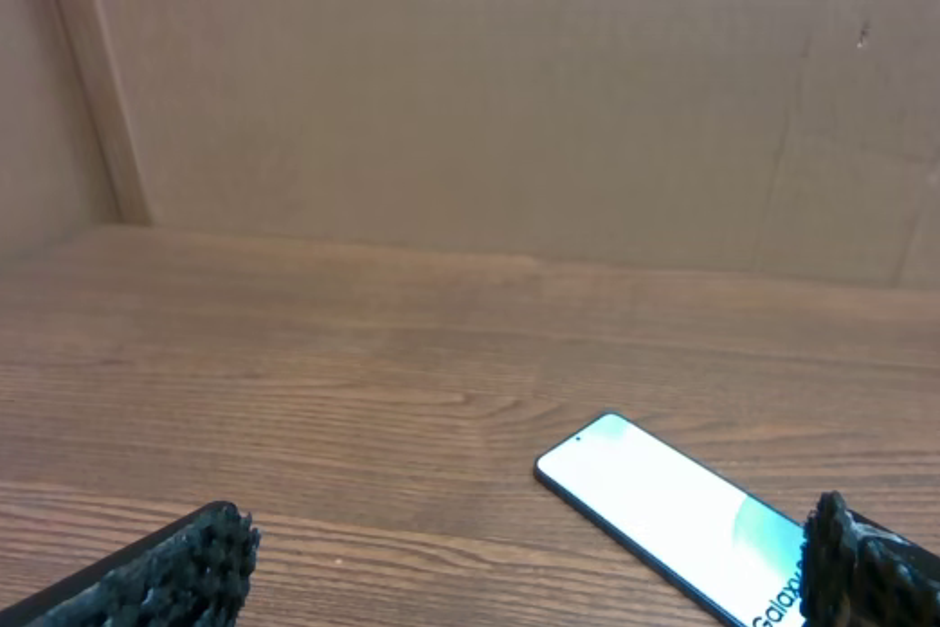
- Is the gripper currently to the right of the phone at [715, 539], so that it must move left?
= Nope
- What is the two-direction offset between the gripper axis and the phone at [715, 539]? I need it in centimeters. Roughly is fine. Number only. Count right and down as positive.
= (9, 16)
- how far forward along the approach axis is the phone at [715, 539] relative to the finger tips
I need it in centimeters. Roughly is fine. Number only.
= 15
